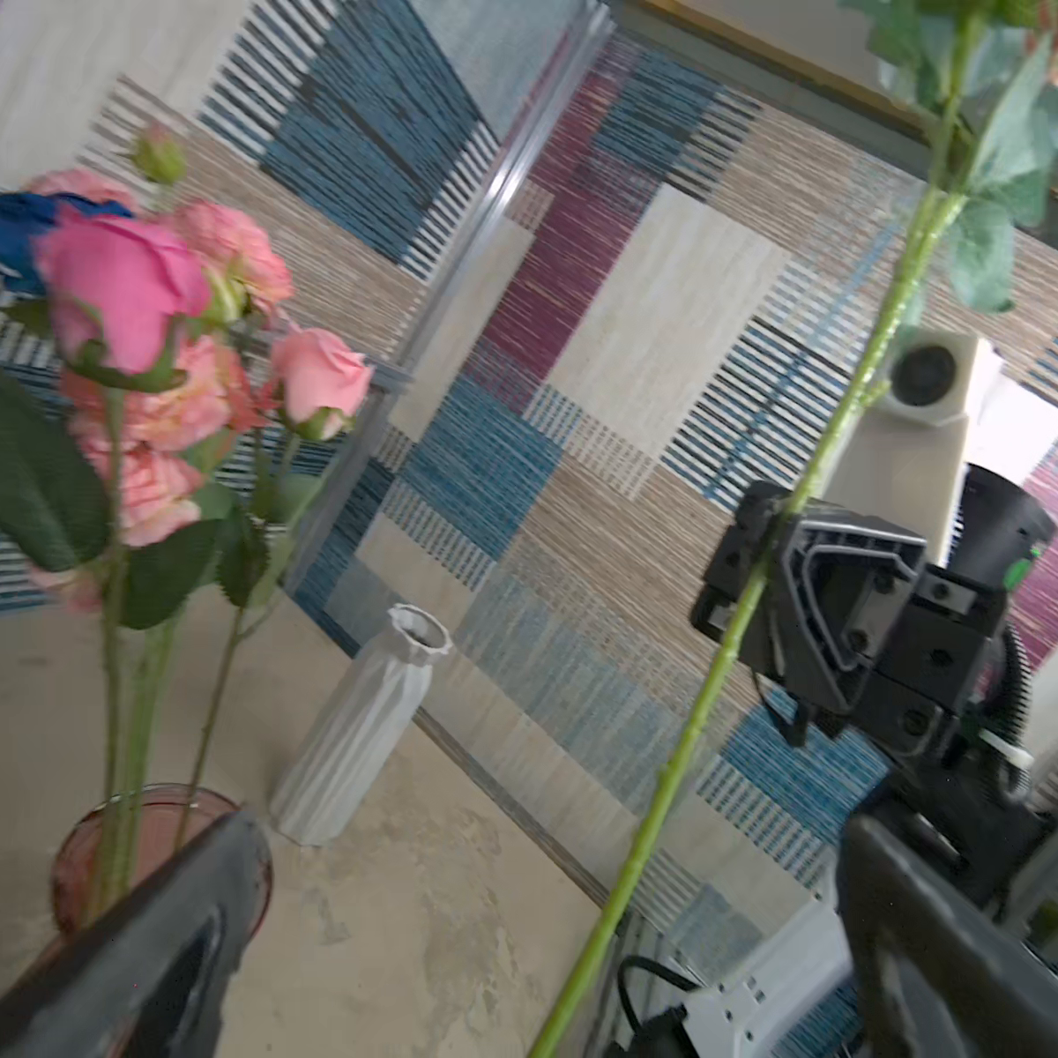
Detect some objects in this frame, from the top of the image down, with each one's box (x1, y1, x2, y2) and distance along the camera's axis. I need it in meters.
pink rose: [156, 200, 293, 316], 0.318 m
pink rose: [35, 205, 210, 375], 0.213 m
pink rose: [269, 329, 374, 426], 0.335 m
pink rose: [60, 336, 236, 452], 0.260 m
pink rose: [71, 419, 205, 548], 0.258 m
pink rose: [28, 564, 101, 614], 0.252 m
white ribbed vase: [272, 604, 451, 846], 0.592 m

